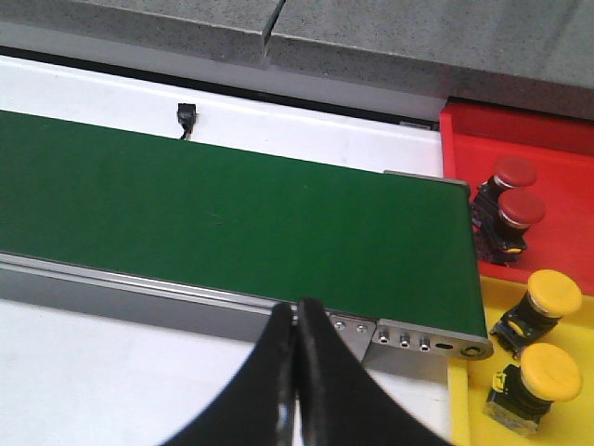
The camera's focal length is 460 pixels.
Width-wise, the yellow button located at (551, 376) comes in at 36 millimetres.
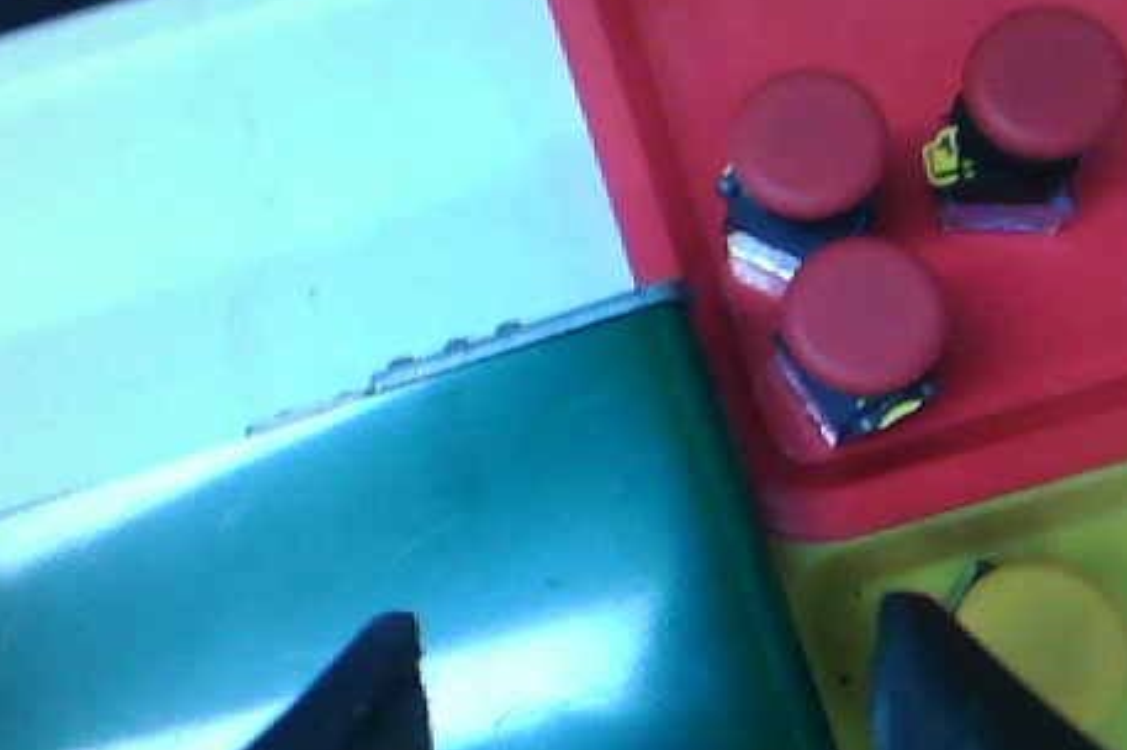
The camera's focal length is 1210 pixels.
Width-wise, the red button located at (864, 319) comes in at 37 millimetres.
